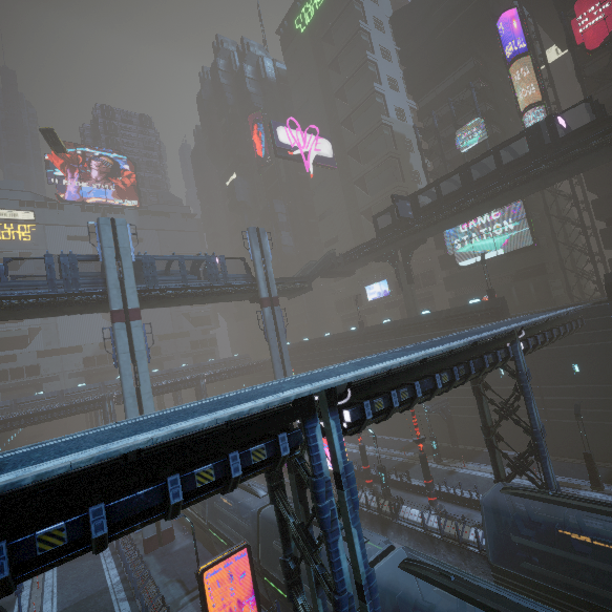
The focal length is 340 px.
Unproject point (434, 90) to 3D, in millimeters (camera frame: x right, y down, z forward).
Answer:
(17510, -29290, 45950)

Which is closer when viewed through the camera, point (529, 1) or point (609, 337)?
point (609, 337)

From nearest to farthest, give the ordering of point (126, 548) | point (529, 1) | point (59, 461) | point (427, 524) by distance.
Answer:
point (59, 461) < point (427, 524) < point (126, 548) < point (529, 1)

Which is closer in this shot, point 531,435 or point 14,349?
point 531,435

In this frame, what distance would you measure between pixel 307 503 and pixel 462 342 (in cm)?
840

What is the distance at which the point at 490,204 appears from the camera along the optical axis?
107ft

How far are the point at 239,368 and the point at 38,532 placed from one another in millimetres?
56597

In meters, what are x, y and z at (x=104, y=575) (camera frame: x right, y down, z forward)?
(-14.43, 19.37, 24.06)

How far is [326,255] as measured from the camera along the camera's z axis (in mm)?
45640

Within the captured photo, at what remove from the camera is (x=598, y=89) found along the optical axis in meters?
32.6

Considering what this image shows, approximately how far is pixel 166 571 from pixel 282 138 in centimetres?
6019

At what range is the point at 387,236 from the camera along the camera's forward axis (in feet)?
131

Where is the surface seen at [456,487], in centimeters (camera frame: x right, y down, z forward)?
(1186, 1433, 2598)

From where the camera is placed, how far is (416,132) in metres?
45.6

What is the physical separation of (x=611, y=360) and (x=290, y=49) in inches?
3257

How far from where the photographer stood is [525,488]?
14.6 metres

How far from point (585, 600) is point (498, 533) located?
12.0 ft

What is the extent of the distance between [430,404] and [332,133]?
55464 millimetres

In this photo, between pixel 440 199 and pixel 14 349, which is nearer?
pixel 440 199

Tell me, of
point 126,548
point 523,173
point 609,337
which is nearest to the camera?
point 609,337

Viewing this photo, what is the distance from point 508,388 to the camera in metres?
30.1

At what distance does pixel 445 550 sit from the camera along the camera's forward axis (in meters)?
19.8

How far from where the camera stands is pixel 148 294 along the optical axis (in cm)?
3095
